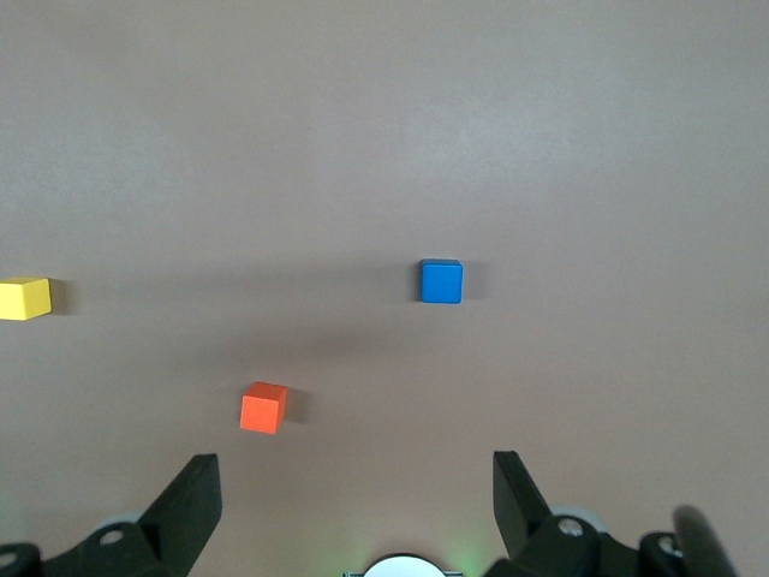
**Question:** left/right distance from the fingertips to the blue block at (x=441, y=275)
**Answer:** Right 3.2 in

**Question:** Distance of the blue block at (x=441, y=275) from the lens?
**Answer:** 22.8 in

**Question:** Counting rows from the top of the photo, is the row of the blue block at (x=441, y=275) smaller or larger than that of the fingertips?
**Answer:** Smaller

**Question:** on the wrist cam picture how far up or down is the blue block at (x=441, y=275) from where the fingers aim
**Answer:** Up 1.2 in

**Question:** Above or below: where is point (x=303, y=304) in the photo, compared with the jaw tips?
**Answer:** Above

